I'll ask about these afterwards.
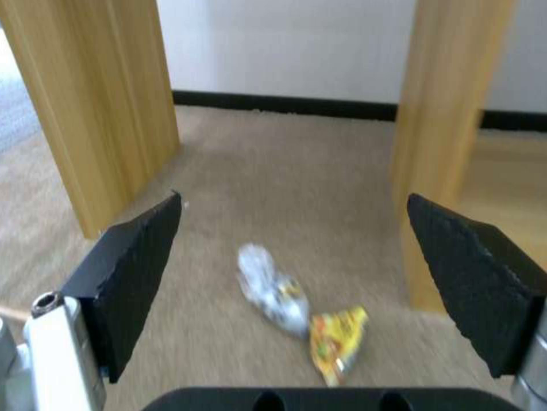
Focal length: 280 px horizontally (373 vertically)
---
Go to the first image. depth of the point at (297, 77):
105 cm.
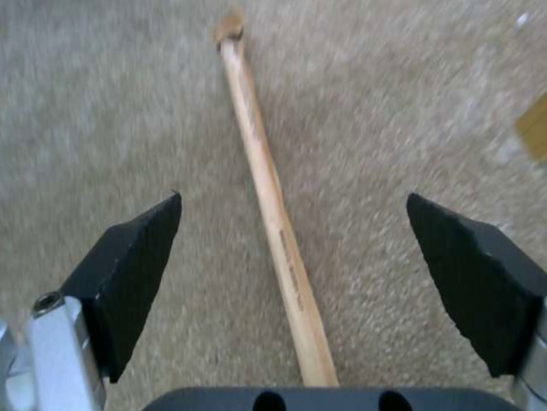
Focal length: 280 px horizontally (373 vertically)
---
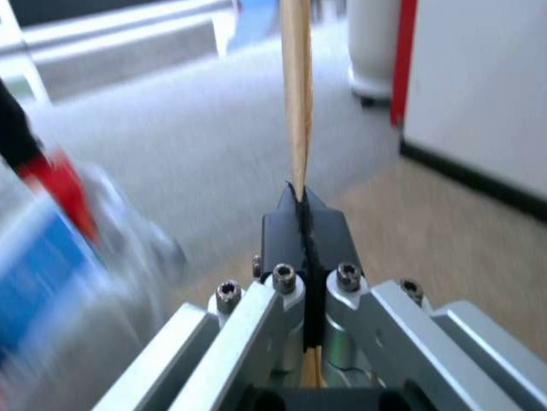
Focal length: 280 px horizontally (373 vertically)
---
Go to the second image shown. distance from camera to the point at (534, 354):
7 cm.
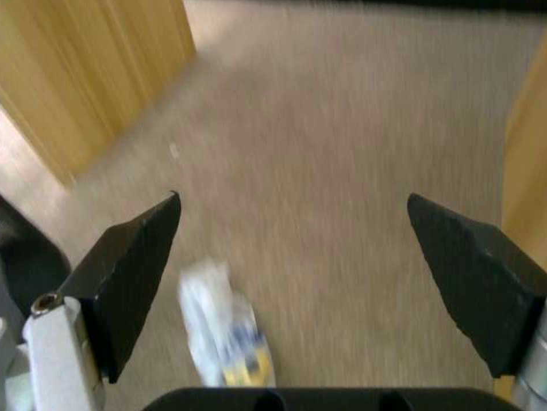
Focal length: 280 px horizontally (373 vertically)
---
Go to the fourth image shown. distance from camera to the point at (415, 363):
33 cm.
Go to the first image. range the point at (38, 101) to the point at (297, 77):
77 cm.
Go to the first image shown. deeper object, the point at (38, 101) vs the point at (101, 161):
The point at (101, 161).
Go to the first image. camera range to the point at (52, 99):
59 cm.
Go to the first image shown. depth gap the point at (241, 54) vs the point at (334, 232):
37 cm.
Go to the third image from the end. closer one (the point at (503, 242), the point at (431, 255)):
The point at (503, 242).
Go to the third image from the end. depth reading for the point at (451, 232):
10 cm.
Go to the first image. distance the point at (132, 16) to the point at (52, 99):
31 cm.
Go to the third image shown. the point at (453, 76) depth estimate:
76 cm.
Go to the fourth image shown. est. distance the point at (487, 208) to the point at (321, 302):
27 cm.
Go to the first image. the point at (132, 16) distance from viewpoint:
78 cm.
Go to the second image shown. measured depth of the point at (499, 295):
8 cm.
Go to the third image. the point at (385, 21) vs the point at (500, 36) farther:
The point at (385, 21).
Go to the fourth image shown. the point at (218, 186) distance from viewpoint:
51 cm.
